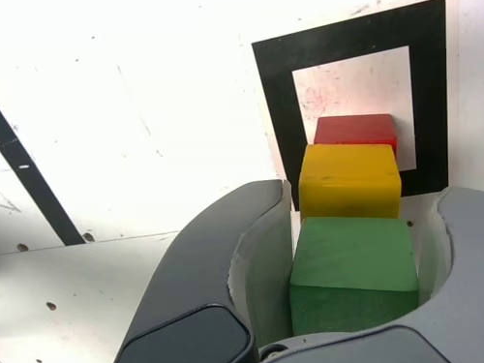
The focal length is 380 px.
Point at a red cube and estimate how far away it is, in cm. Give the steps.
Location: (354, 131)
Endpoints: (316, 124), (395, 134)
Size in the image = √((395 − 316)² + (134 − 124)²) = 80 px
Physical size ≈ 4.3 cm
Distance = focal length × physical size ÷ size in the image = 380 × 4.3 ÷ 80 = 20.4 cm
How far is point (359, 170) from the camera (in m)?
0.148
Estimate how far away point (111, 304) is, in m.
0.330
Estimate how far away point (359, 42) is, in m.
0.192
